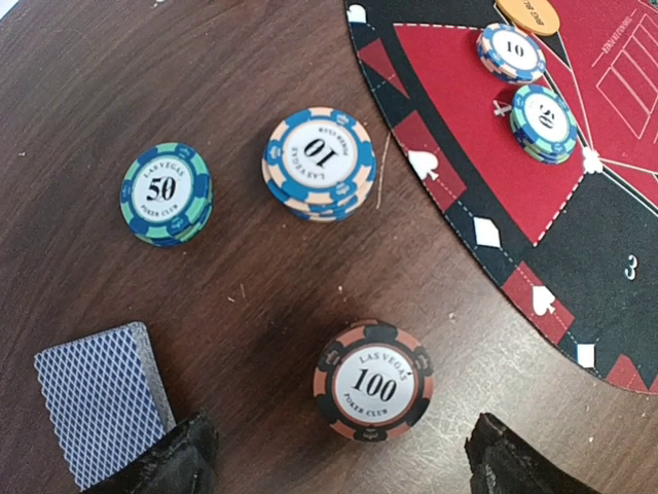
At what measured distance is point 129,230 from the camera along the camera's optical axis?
0.452 ft

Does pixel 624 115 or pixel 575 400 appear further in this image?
pixel 624 115

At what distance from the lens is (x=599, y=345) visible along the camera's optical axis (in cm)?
14.0

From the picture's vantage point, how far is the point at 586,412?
0.450ft

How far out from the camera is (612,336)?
0.462ft

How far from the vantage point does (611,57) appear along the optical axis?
167 mm

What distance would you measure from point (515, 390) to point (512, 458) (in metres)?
0.083

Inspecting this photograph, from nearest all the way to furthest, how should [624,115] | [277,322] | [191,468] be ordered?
[191,468] → [277,322] → [624,115]

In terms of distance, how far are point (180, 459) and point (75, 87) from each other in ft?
0.667

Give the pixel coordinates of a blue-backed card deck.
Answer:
(98, 402)

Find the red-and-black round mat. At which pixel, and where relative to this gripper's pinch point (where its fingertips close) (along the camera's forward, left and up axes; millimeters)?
(617, 268), offset (53, -150, 47)

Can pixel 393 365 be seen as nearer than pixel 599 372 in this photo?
Yes

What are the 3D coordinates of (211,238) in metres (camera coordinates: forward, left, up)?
(0.139, 0.054, 0.008)

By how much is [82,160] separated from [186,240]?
3.22 inches

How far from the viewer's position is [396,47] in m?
0.154

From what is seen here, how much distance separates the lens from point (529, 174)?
14.9cm

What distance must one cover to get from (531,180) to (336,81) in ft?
0.347

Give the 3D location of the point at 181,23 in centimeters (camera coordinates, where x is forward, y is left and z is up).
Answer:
(15.4, 9.0, 13.4)

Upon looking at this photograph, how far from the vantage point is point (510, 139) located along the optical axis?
15.0cm
